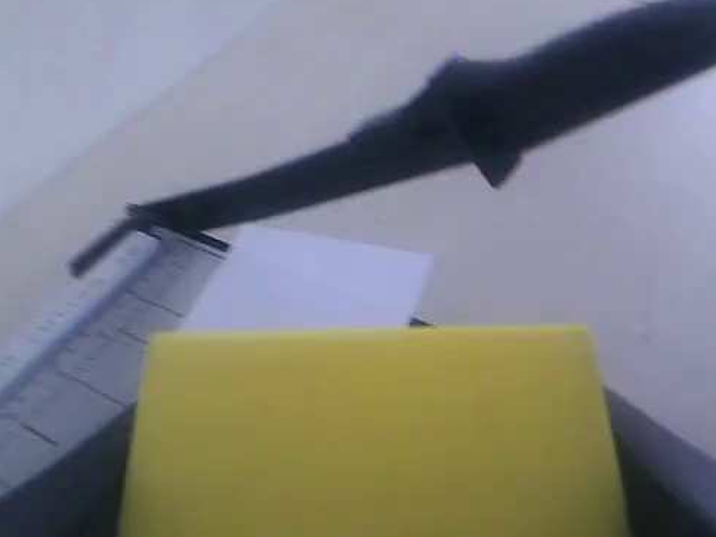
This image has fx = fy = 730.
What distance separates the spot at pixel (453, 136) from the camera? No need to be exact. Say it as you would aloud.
nine inches
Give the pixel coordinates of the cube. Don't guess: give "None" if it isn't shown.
(367, 491)
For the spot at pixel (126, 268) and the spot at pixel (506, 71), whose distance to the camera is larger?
the spot at pixel (126, 268)
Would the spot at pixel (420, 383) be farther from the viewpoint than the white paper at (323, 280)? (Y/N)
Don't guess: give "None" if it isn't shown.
N
